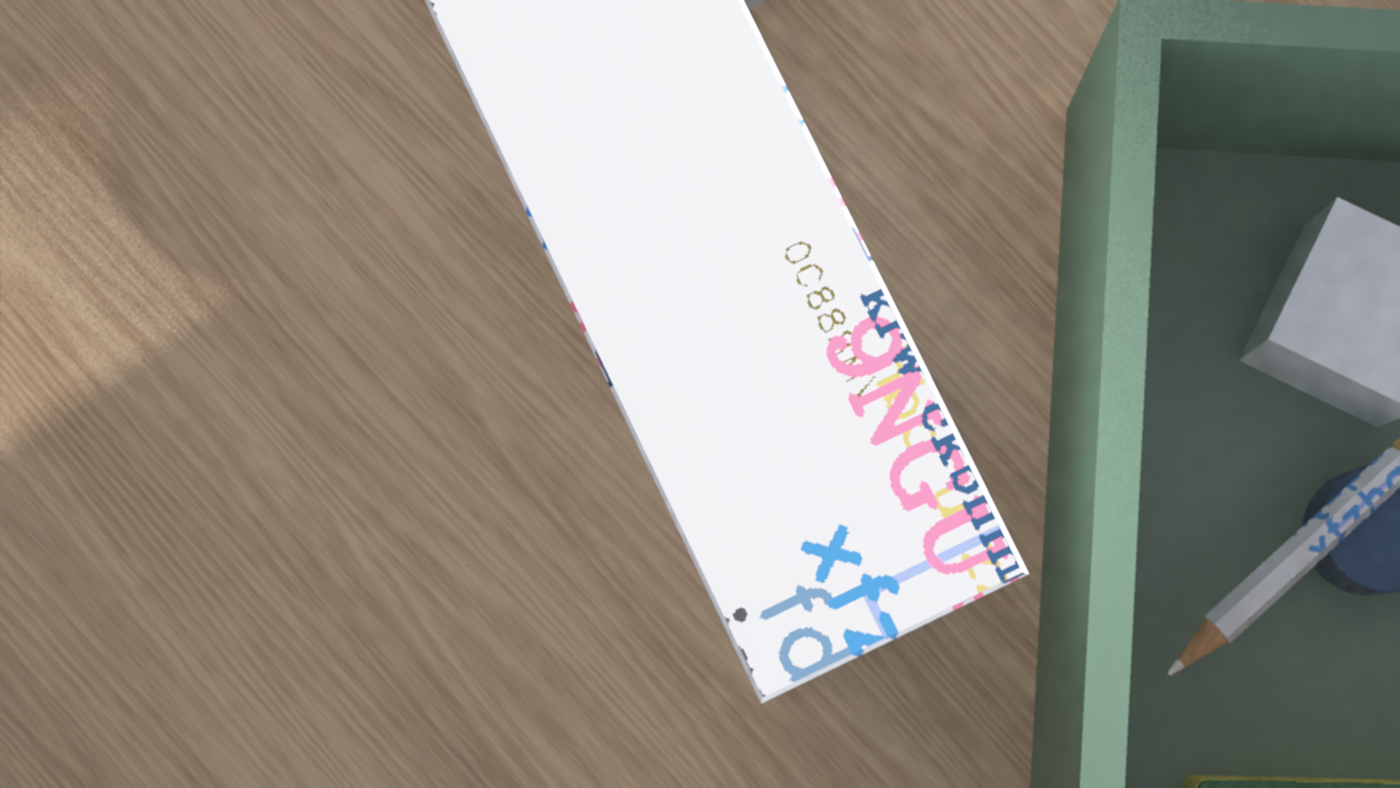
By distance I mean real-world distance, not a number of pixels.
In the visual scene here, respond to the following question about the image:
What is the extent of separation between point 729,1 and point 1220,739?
324 millimetres

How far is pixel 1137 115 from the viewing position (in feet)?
1.873

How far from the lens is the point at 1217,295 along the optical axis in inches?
26.86

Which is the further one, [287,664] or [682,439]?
[287,664]

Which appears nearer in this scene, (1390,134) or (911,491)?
(911,491)

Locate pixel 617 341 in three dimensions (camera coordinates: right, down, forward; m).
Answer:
(-0.015, -0.010, 0.426)

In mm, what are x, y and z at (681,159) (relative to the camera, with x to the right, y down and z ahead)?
(-3, -43, 430)

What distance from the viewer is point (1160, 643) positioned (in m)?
0.671

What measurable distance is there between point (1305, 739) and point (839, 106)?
22.7 centimetres

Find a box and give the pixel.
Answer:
(735, 322)

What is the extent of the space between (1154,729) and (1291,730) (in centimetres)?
3.9

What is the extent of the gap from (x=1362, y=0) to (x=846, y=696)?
25.6cm

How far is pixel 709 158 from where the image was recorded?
429 mm

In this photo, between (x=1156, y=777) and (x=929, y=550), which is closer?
(x=929, y=550)

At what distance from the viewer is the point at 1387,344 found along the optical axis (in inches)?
24.99

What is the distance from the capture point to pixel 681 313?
426 millimetres

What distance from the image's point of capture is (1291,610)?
671 millimetres

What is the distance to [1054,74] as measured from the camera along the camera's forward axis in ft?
2.280
